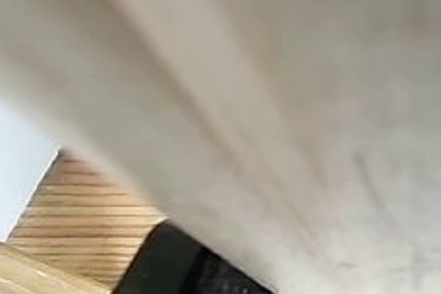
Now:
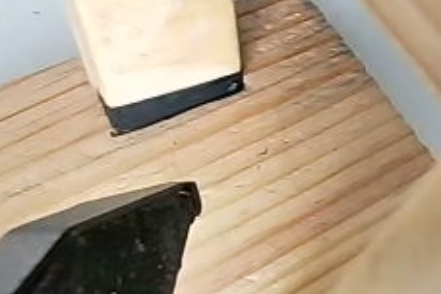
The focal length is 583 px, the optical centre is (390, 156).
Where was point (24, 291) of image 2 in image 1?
on the gripper
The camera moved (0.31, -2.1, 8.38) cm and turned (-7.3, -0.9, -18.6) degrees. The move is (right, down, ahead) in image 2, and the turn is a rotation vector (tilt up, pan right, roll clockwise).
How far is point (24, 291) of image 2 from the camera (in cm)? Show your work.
In image 1: it moves with the camera, so can't triangulate
Depth ≈ 6.0 cm
